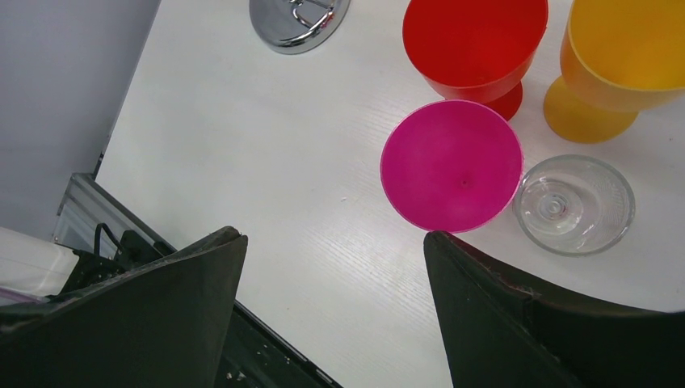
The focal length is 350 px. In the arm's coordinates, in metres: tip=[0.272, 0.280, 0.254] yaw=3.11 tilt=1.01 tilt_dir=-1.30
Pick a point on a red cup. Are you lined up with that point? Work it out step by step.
Red cup: pixel (472, 40)
Spot straight below the gripper: (436, 224)
Gap right in the picture ≈ 0.048 m
Gap up in the picture ≈ 0.146 m
Picture right, in the arm's axes = (cos(yaw), sin(yaw)) = (cos(3.11), sin(3.11)) = (-1.000, 0.032)
Picture up, in the arm's axes = (-sin(yaw), cos(yaw)) = (-0.032, -1.000)
Move = gap right × picture right + gap up × picture up = 0.048 × (-1.000, 0.032) + 0.146 × (-0.032, -1.000) = (-0.053, -0.144) m
New position = tip + move = (0.272, 0.280) + (-0.053, -0.144) = (0.219, 0.136) m
Distance to move = √((-0.053)² + (-0.144)²) = 0.153 m
Lined up (within 0.02 m)? 0.153 ≥ 0.02, so no
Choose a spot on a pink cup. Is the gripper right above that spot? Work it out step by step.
Pink cup: pixel (452, 153)
Spot straight below the gripper: (436, 224)
Gap right in the picture ≈ 0.030 m
Gap up in the picture ≈ 0.059 m
Picture right, in the arm's axes = (cos(yaw), sin(yaw)) = (cos(3.11), sin(3.11)) = (-1.000, 0.032)
Picture up, in the arm's axes = (-sin(yaw), cos(yaw)) = (-0.032, -1.000)
Move = gap right × picture right + gap up × picture up = 0.030 × (-1.000, 0.032) + 0.059 × (-0.032, -1.000) = (-0.032, -0.058) m
New position = tip + move = (0.272, 0.280) + (-0.032, -0.058) = (0.240, 0.222) m
Distance to move = √((-0.032)² + (-0.058)²) = 0.066 m
Lined up (within 0.02 m)? 0.066 ≥ 0.02, so no
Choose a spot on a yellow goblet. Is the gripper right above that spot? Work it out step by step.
Yellow goblet: pixel (598, 94)
Spot straight below the gripper: (436, 224)
Gap right in the picture ≈ 0.120 m
Gap up in the picture ≈ 0.080 m
Picture right, in the arm's axes = (cos(yaw), sin(yaw)) = (cos(3.11), sin(3.11)) = (-1.000, 0.032)
Picture up, in the arm's axes = (-sin(yaw), cos(yaw)) = (-0.032, -1.000)
Move = gap right × picture right + gap up × picture up = 0.120 × (-1.000, 0.032) + 0.080 × (-0.032, -1.000) = (-0.123, -0.076) m
New position = tip + move = (0.272, 0.280) + (-0.123, -0.076) = (0.149, 0.204) m
Distance to move = √((-0.123)² + (-0.076)²) = 0.145 m
Lined up (within 0.02 m)? 0.145 ≥ 0.02, so no
